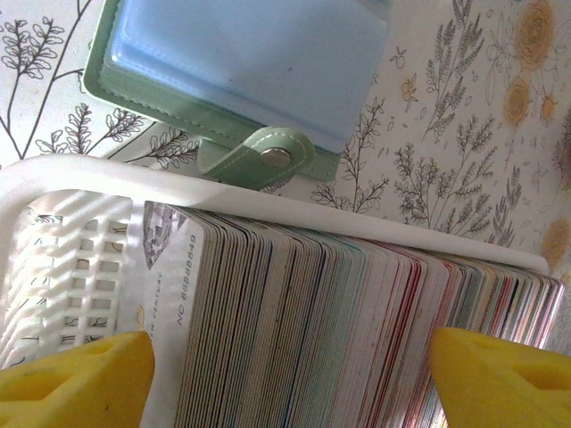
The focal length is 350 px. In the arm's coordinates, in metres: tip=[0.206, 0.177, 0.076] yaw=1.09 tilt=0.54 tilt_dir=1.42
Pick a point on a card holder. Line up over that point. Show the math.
Card holder: at (223, 70)
Going straight down, the gripper lands at: (277, 330)
Gap right in the picture ≈ 0.005 m, ignoring height (the point only appears left of the landing spot because of the viewpoint)
Gap up in the picture ≈ 0.075 m
Picture right, in the arm's axes = (cos(yaw), sin(yaw)) = (cos(1.09), sin(1.09)) = (0.462, 0.887)
Picture up, in the arm's axes = (-sin(yaw), cos(yaw)) = (-0.887, 0.462)
Move = gap right · picture right + gap up · picture up = 0.005 · (0.462, 0.887) + 0.075 · (-0.887, 0.462) = (-0.064, 0.039) m
Goal = tip + move = (0.206, 0.177) + (-0.064, 0.039) = (0.142, 0.216) m
Length of the move = √((-0.064)² + 0.039²) = 0.075 m
Lined up to begin with (within 0.02 m)? 0.075 ≥ 0.02, so no
